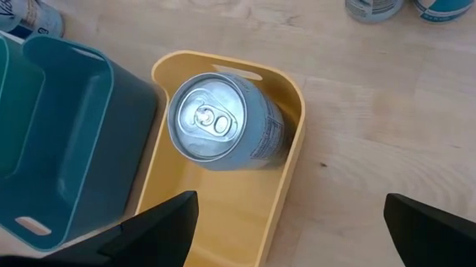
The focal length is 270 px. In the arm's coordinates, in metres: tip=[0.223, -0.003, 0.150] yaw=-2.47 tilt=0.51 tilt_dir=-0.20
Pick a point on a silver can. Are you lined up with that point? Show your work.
Silver can: at (227, 126)
Spot straight below the gripper: (335, 177)
Offset right in the picture: about -0.049 m
Offset up in the picture: about 0.035 m
Picture right, in the arm's axes = (cos(yaw), sin(yaw)) = (cos(-2.47), sin(-2.47)) = (-0.783, -0.622)
Picture up, in the arm's axes = (-sin(yaw), cos(yaw)) = (0.622, -0.783)
Move = offset right * picture right + offset up * picture up = -0.049 * (-0.783, -0.622) + 0.035 * (0.622, -0.783) = (0.060, 0.003) m
Goal = tip + move = (0.223, -0.003) + (0.060, 0.003) = (0.283, 0.000) m
Distance to move = sqrt(0.060^2 + 0.003^2) = 0.060 m
Lined up (within 0.02 m)? 0.060 >= 0.02, so no
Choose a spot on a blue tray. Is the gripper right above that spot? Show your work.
Blue tray: at (64, 192)
Spot straight below the gripper: (335, 177)
Offset right in the picture: about -0.345 m
Offset up in the picture: about -0.027 m
Picture right, in the arm's axes = (cos(yaw), sin(yaw)) = (cos(-2.47), sin(-2.47)) = (-0.783, -0.622)
Picture up, in the arm's axes = (-sin(yaw), cos(yaw)) = (0.622, -0.783)
Move = offset right * picture right + offset up * picture up = -0.345 * (-0.783, -0.622) + (-0.027) * (0.622, -0.783) = (0.253, 0.236) m
Goal = tip + move = (0.223, -0.003) + (0.253, 0.236) = (0.476, 0.233) m
Distance to move = sqrt(0.253^2 + 0.236^2) = 0.346 m
Lined up (within 0.02 m)? 0.346 >= 0.02, so no
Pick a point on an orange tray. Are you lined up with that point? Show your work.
Orange tray: at (242, 194)
Spot straight below the gripper: (335, 177)
Offset right in the picture: about -0.094 m
Offset up in the picture: about -0.020 m
Picture right, in the arm's axes = (cos(yaw), sin(yaw)) = (cos(-2.47), sin(-2.47)) = (-0.783, -0.622)
Picture up, in the arm's axes = (-sin(yaw), cos(yaw)) = (0.622, -0.783)
Move = offset right * picture right + offset up * picture up = -0.094 * (-0.783, -0.622) + (-0.020) * (0.622, -0.783) = (0.061, 0.074) m
Goal = tip + move = (0.223, -0.003) + (0.061, 0.074) = (0.284, 0.071) m
Distance to move = sqrt(0.061^2 + 0.074^2) = 0.096 m
Lined up (within 0.02 m)? 0.096 >= 0.02, so no
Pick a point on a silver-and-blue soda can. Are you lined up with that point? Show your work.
Silver-and-blue soda can: at (26, 17)
Spot straight below the gripper: (335, 177)
Offset right in the picture: about -0.369 m
Offset up in the picture: about 0.194 m
Picture right, in the arm's axes = (cos(yaw), sin(yaw)) = (cos(-2.47), sin(-2.47)) = (-0.783, -0.622)
Picture up, in the arm's axes = (-sin(yaw), cos(yaw)) = (0.622, -0.783)
Move = offset right * picture right + offset up * picture up = -0.369 * (-0.783, -0.622) + 0.194 * (0.622, -0.783) = (0.410, 0.078) m
Goal = tip + move = (0.223, -0.003) + (0.410, 0.078) = (0.633, 0.075) m
Distance to move = sqrt(0.410^2 + 0.078^2) = 0.417 m
Lined up (within 0.02 m)? 0.417 >= 0.02, so no
